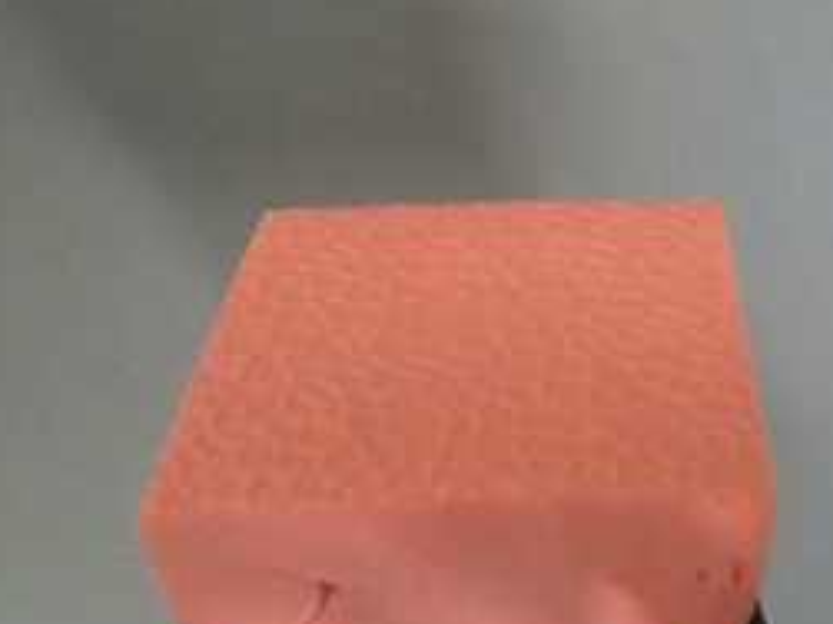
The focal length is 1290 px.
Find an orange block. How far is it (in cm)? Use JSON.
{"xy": [456, 506], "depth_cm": 11.9}
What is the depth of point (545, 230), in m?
0.157
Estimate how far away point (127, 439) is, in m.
0.289
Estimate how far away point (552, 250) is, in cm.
15.3
